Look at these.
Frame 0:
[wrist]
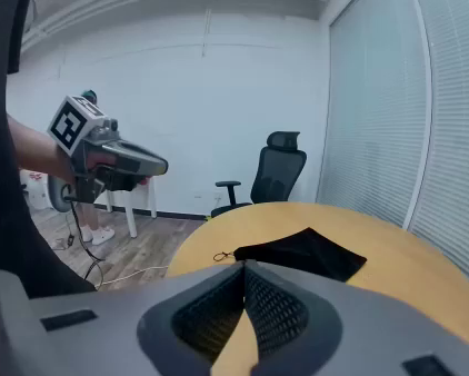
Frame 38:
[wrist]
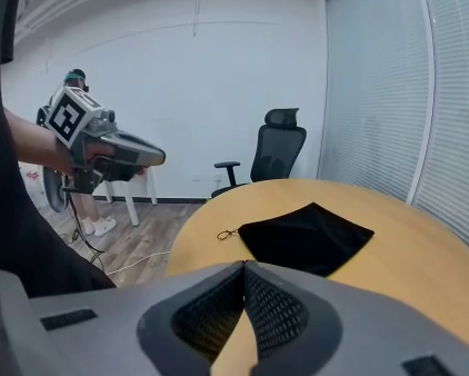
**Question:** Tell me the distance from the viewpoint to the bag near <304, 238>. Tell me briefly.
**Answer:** It's roughly 0.42 meters from the lens.

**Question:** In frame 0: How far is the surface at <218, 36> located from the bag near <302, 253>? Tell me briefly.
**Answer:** Looks like 2.14 meters.

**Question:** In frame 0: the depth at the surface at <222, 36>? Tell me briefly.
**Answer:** Around 1.44 meters.

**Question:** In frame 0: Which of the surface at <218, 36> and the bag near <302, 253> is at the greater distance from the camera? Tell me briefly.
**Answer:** The surface at <218, 36> is the farther one.

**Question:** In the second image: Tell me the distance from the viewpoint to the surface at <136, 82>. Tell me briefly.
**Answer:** That's 1.55 meters.

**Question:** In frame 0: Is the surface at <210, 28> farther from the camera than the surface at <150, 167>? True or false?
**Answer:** True

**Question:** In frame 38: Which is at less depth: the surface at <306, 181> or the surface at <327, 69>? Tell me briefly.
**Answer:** The surface at <306, 181> is in front.

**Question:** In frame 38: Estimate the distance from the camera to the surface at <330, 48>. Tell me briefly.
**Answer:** It's about 1.11 meters away.

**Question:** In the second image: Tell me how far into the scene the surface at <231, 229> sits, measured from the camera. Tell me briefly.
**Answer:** Depth: 0.48 meters.

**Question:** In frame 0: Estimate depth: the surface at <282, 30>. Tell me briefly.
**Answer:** About 1.37 meters from the camera.

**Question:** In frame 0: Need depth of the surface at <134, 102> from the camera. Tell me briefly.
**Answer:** Somewhere near 1.70 meters.

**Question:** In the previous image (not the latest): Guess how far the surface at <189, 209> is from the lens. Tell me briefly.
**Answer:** Looks like 2.04 meters.

